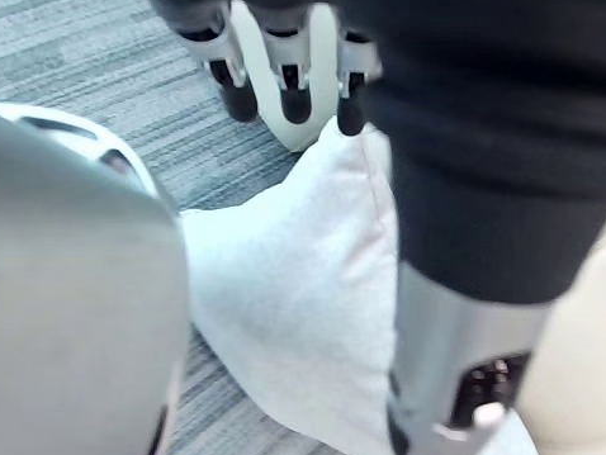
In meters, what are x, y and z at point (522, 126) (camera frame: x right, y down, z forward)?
(0.027, -0.012, 0.044)

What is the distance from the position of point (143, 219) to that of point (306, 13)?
8.8cm

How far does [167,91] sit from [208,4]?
1.709 feet

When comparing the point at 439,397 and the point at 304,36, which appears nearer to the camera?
the point at 439,397

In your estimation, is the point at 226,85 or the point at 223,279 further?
the point at 223,279

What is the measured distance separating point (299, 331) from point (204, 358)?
0.286 meters

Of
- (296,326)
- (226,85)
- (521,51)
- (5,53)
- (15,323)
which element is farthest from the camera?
(5,53)

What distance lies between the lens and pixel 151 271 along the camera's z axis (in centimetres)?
14.1

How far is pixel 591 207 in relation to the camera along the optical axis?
1.86 inches

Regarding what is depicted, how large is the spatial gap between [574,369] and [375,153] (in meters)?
0.278

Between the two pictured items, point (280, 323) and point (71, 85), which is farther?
point (71, 85)

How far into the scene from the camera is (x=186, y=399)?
54.8cm

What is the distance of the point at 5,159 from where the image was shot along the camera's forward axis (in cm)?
11.2

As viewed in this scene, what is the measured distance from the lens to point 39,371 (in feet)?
0.369

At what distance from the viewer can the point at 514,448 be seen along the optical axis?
0.988 ft

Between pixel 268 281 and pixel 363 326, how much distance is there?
8.9cm

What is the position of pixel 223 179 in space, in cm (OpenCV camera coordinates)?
(-11.6, -7.2, 57.6)

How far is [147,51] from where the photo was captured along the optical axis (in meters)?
0.548

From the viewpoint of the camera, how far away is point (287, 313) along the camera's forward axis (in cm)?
32.3

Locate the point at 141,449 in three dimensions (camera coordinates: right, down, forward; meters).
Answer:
(-0.057, 0.079, 0.147)

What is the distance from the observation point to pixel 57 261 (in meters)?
0.116

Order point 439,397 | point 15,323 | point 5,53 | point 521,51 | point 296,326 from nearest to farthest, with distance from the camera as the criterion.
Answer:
point 521,51, point 439,397, point 15,323, point 296,326, point 5,53
